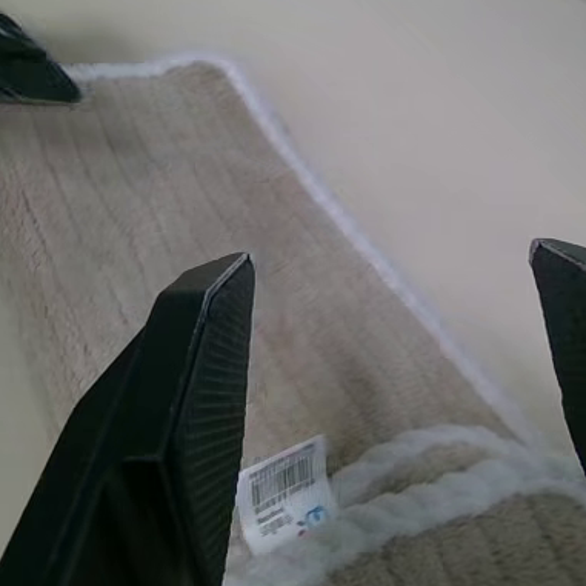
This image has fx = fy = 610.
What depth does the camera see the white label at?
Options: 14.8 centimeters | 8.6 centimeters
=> 14.8 centimeters
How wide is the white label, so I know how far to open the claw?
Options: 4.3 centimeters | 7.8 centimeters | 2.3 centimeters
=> 2.3 centimeters
